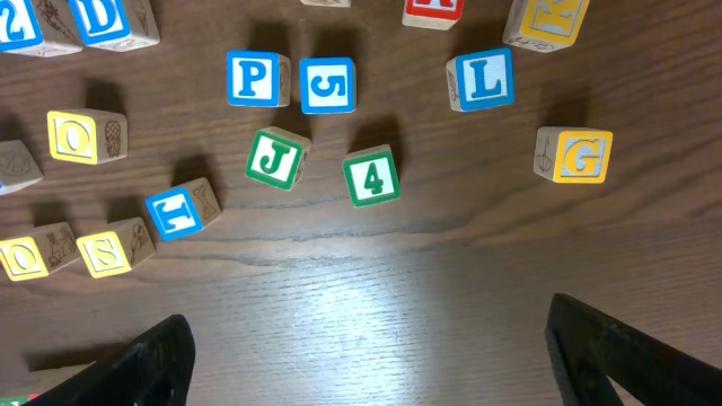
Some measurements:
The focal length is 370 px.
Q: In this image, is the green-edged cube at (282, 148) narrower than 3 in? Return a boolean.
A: true
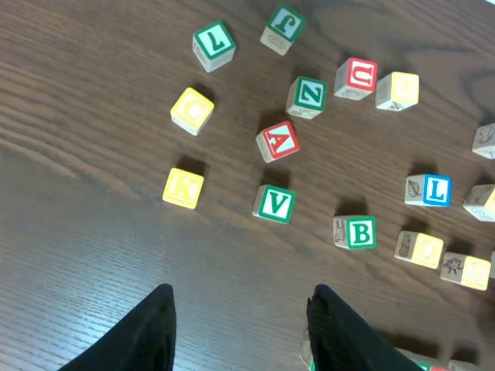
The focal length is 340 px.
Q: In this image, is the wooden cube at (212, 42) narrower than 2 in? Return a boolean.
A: true
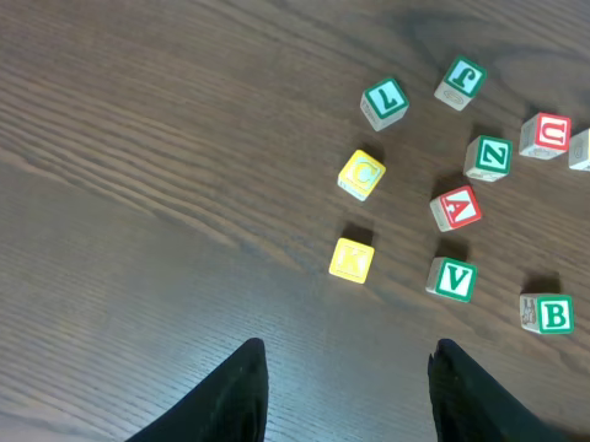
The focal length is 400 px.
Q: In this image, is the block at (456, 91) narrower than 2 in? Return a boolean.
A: true
